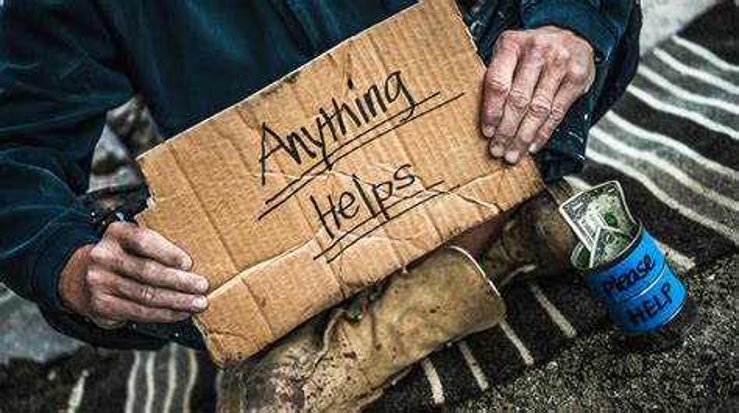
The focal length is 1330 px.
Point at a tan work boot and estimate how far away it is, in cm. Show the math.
Location: (370, 338)
Endpoints: (223, 410), (488, 282)
Span in the image = √((488 − 223)² + (410 − 282)²) = 294 px
True span ≈ 29.4 cm
Depth = focal length × true span ÷ span in the image = 1330 × 29.4 ÷ 294 = 133.0 cm
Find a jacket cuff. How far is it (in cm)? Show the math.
Location: (55, 264)
Endpoints: (36, 303), (74, 226)
Span in the image = √((74 − 36)² + (303 − 226)²) = 86 px
True span ≈ 8.2 cm
Depth = focal length × true span ÷ span in the image = 1330 × 8.2 ÷ 86 = 126.8 cm
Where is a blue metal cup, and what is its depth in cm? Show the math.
Location: (635, 285)
Endpoints: (577, 245), (675, 314)
Span in the image = √((675 − 577)² + (314 − 245)²) = 120 px
True span ≈ 11.1 cm
Depth = focal length × true span ÷ span in the image = 1330 × 11.1 ÷ 120 = 123.0 cm
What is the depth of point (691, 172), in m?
1.540
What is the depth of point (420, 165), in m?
1.218
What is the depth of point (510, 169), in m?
1.230
